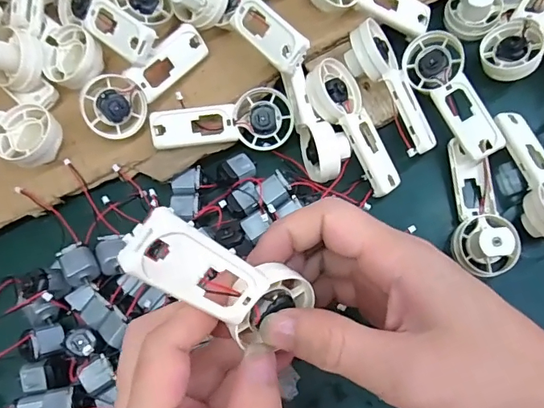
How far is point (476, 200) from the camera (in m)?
0.282
